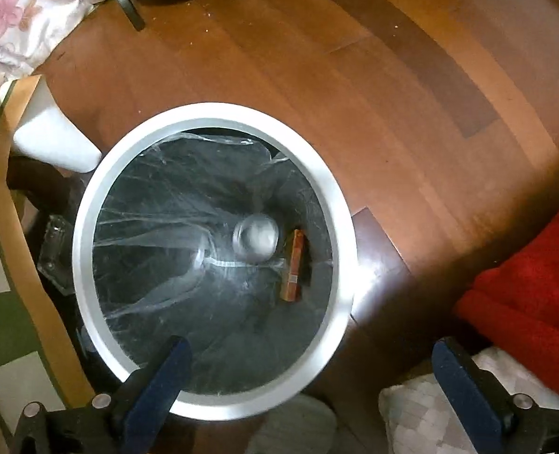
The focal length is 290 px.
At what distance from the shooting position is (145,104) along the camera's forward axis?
1.737 ft

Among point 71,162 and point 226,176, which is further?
point 71,162

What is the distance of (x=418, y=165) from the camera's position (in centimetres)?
44.4

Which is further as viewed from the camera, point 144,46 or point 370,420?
point 144,46

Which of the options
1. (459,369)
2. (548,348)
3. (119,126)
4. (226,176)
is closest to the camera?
(459,369)

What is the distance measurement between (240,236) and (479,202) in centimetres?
40.9

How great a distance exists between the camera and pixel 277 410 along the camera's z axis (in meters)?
0.40

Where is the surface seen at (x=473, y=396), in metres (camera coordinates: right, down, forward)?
(0.057, 0.050, 0.062)

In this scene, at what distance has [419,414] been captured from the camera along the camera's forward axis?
18.7 cm

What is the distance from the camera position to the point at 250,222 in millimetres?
415

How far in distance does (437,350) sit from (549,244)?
0.35m

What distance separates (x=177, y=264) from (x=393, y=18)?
25.05 inches

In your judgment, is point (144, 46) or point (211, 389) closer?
point (211, 389)

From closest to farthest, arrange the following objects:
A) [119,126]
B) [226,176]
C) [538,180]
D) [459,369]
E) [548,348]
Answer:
[459,369]
[548,348]
[226,176]
[538,180]
[119,126]

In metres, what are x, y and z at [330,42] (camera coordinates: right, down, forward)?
(0.089, -0.372, 0.489)

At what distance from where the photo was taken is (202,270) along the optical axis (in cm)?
41.0

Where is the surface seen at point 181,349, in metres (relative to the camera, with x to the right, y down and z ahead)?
(-0.038, 0.045, 0.099)

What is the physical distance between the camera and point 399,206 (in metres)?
0.44

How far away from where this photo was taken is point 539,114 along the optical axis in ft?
1.36

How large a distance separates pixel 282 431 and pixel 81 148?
1.953 ft

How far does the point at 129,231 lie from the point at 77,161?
0.31 metres

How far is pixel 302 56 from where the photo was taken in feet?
1.62

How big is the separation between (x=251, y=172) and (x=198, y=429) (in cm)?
48.2
